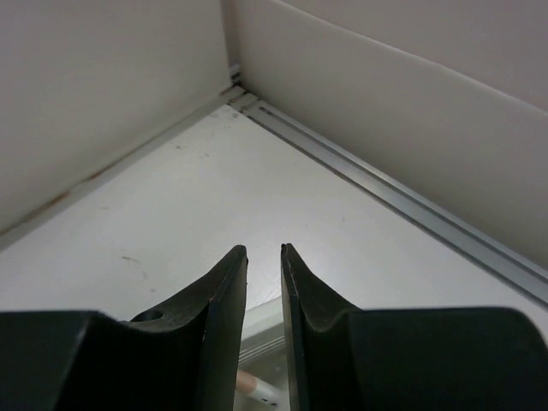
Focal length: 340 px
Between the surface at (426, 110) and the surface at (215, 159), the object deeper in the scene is the surface at (215, 159).
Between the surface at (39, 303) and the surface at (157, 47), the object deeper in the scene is the surface at (157, 47).
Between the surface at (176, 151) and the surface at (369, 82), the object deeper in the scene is the surface at (176, 151).
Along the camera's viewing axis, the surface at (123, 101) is 44.5 cm out.
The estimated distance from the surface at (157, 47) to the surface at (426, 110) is 34.6 cm.
